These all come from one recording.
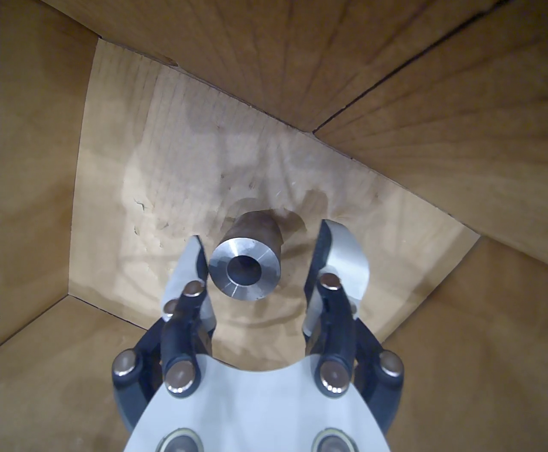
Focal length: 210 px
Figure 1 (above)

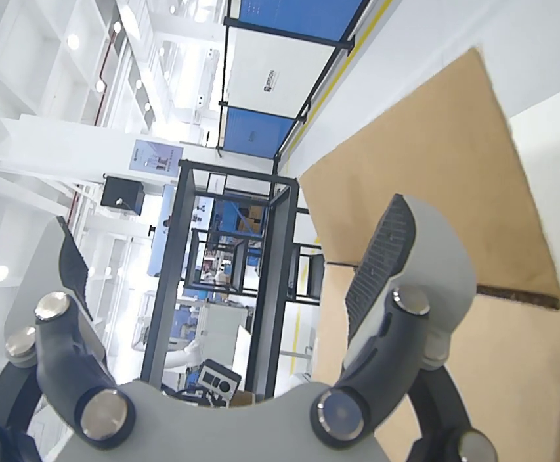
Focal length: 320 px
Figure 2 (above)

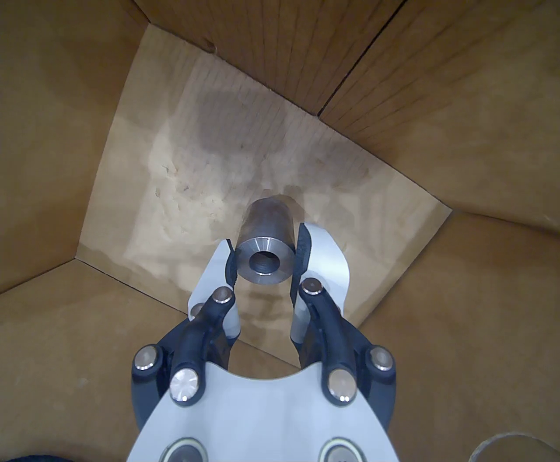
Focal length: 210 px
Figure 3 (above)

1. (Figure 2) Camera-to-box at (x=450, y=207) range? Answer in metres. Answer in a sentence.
It's about 0.193 meters away.
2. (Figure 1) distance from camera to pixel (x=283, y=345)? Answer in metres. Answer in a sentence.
It's about 0.189 meters away.
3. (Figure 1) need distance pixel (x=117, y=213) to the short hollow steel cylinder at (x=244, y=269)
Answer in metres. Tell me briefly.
Best guess: 0.120 meters.
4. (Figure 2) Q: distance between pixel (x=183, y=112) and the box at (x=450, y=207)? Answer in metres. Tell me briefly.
Just about 5.722 meters.
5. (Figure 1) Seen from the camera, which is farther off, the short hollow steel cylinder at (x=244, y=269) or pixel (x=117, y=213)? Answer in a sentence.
I think pixel (x=117, y=213).
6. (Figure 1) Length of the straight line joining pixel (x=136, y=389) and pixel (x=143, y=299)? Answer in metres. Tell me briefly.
About 0.147 meters, straight-line.
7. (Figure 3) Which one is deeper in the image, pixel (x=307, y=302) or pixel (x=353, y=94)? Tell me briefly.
Probably pixel (x=353, y=94).
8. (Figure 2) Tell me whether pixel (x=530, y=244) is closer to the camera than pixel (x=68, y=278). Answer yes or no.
no
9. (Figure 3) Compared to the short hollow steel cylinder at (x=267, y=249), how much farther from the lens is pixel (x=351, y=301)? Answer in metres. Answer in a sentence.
Pixel (x=351, y=301) is 0.093 meters farther back.
